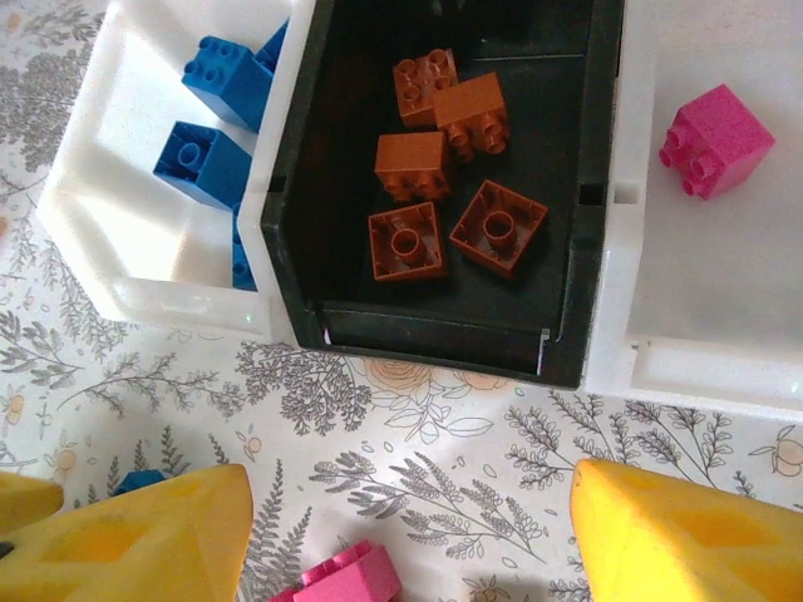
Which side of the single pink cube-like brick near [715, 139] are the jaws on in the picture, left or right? left
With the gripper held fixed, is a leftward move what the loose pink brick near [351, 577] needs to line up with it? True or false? false
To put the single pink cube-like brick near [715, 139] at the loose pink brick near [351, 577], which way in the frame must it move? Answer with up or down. down
